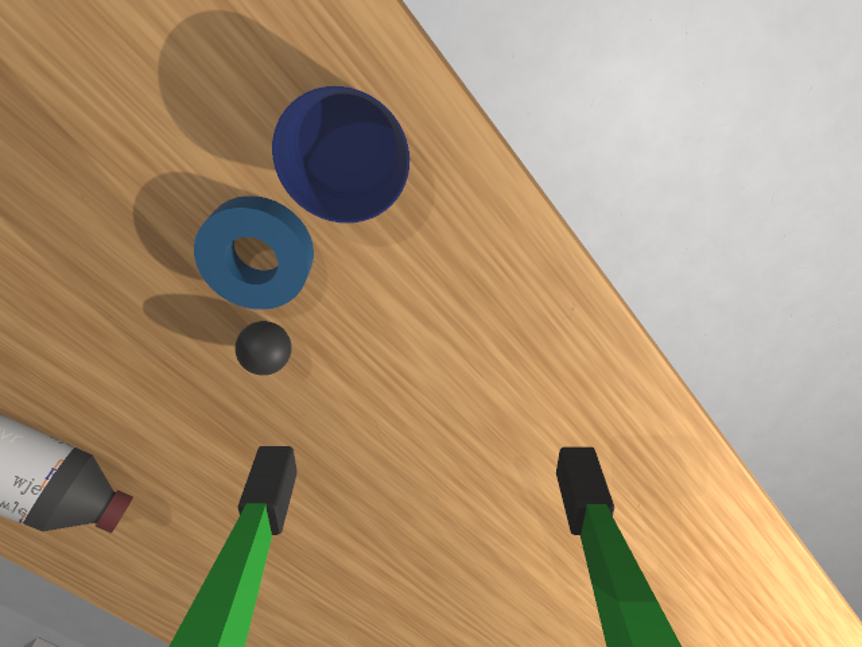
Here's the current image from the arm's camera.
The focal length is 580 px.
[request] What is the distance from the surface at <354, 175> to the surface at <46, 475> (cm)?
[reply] 31.5cm.
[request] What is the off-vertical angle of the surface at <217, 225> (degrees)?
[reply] 90°.
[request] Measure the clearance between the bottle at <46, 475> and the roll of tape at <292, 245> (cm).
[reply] 19.4cm.
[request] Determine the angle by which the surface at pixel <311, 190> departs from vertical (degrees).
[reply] 16°.
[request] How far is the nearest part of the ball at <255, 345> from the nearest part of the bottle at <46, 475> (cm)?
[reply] 16.4cm.
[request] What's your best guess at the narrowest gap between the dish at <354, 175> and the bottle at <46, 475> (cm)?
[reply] 28.2cm.
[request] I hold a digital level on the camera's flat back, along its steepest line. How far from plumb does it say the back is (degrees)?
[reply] 57°.
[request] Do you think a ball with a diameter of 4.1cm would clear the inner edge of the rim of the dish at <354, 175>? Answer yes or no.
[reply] Yes.
